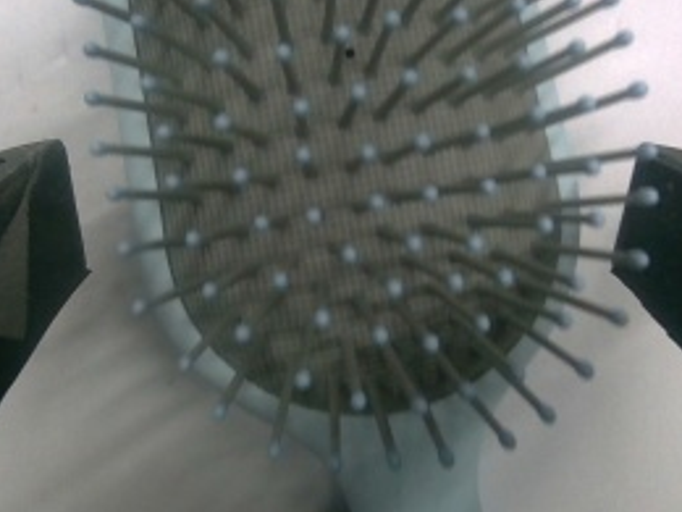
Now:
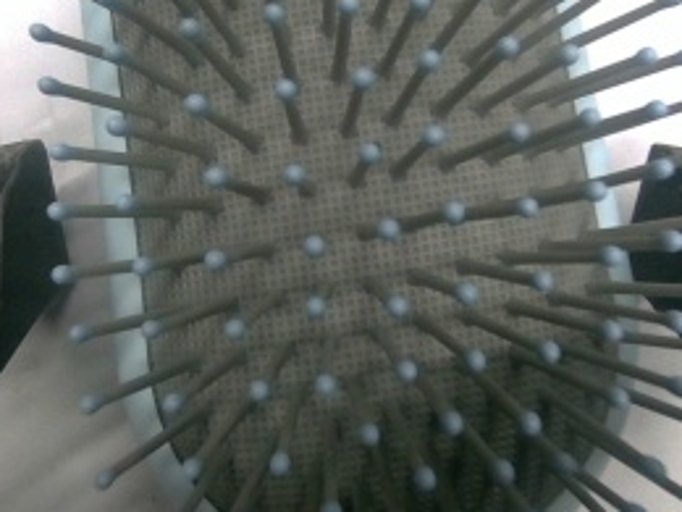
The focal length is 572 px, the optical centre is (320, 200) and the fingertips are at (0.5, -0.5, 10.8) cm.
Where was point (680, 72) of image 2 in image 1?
[620, 56]
